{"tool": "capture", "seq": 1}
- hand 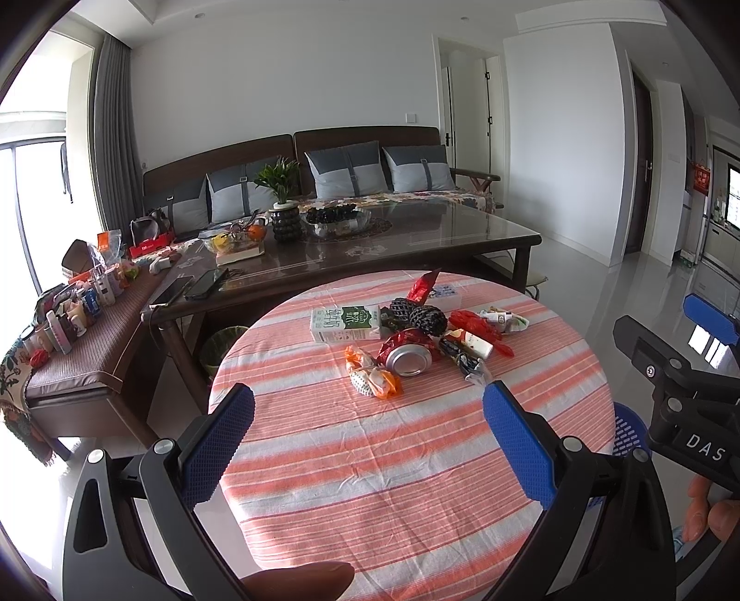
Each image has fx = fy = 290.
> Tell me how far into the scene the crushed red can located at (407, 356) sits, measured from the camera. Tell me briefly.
38.6 centimetres or so.
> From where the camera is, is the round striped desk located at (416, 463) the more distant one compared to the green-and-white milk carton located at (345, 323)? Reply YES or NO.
NO
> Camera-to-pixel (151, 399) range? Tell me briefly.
Roughly 78.4 centimetres from the viewpoint.
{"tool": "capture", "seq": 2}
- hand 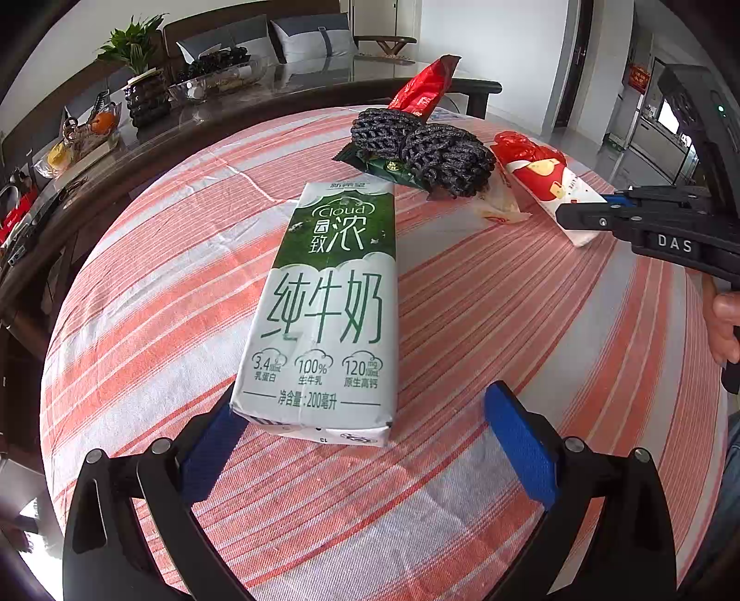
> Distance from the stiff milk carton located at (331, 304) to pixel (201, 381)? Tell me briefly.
Roughly 7.8 centimetres in a straight line.
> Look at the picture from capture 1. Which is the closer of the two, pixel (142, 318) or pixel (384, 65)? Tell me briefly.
Closer: pixel (142, 318)
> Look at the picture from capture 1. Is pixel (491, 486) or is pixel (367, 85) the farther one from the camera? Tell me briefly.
pixel (367, 85)
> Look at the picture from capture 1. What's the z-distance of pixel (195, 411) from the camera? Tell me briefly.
82.6 centimetres or so.
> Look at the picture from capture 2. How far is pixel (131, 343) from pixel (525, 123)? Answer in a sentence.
It's about 270.6 centimetres.
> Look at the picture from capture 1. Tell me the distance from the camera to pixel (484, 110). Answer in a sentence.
I'd say 251.1 centimetres.
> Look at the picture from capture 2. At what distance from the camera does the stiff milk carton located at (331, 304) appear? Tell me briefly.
9.0 centimetres, roughly.
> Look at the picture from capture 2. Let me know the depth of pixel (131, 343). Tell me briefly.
Around 12.1 centimetres.
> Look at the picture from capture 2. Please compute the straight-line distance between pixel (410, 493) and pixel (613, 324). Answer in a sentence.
My estimate is 16.1 centimetres.
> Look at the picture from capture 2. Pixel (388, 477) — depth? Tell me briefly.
Close to 9.3 centimetres.
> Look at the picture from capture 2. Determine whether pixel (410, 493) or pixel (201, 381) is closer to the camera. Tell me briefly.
Pixel (410, 493), by the look of it.
